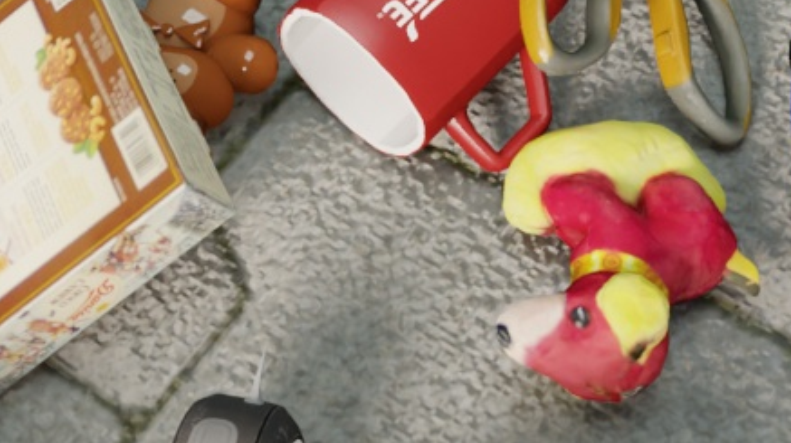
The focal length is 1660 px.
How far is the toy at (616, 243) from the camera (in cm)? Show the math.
Edges: (616, 120), (616, 402)
True size ≈ 11.4 cm
Size in pixels = 402 − 120 = 282 px
Distance = focal length × true size ÷ size in pixels = 1660 × 11.4 ÷ 282 = 67.1 cm
